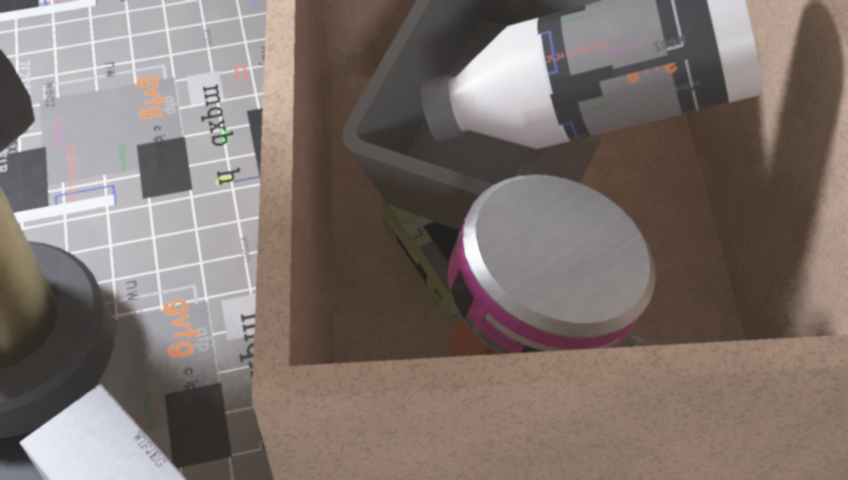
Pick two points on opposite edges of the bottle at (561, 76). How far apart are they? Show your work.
Actual size ≈ 15.0 cm
Opposite edges: (424, 110), (751, 31)
Size in the image = sqrt((751 - 424)^2 + (110 - 31)^2) = 336 px
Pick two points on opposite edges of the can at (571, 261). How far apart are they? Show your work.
Actual size ≈ 8.7 cm
Opposite edges: (448, 268), (652, 257)
Size in the image = sqrt((652 - 448)^2 + (268 - 257)^2) = 204 px
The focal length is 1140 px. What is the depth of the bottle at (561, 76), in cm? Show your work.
Depth = focal length * actual size / size in the image = 1140 * 15.0 / 336 = 50.9 cm
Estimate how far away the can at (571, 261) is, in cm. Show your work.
Depth = focal length * actual size / size in the image = 1140 * 8.7 / 204 = 48.6 cm
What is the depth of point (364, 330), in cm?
65.9
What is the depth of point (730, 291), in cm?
67.1
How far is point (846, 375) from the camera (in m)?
0.40
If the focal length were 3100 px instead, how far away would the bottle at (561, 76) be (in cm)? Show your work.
Depth = focal length * actual size / size in the image = 3100 * 15.0 / 336 = 138.4 cm
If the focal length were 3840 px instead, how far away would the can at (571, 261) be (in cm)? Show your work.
Depth = focal length * actual size / size in the image = 3840 * 8.7 / 204 = 163.8 cm
